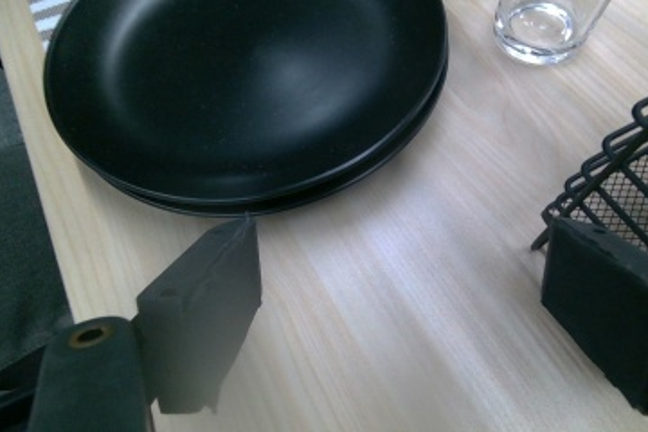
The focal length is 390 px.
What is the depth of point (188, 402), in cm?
6.8
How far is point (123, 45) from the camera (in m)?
0.227
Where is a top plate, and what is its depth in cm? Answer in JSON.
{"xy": [225, 99], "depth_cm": 21.5}
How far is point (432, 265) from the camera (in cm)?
18.8
